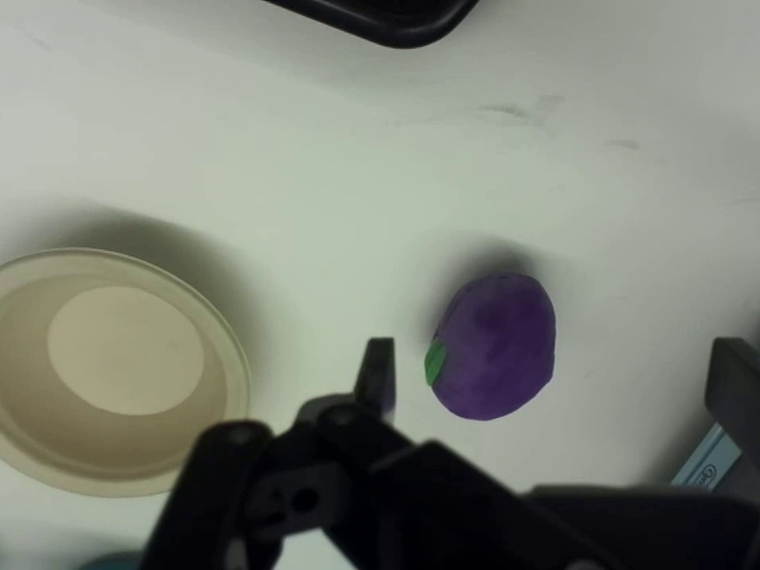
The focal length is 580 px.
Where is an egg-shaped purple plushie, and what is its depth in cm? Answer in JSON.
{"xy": [490, 359], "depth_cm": 29.8}
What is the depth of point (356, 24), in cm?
26.7
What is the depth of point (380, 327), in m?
0.354
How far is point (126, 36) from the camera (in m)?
0.279
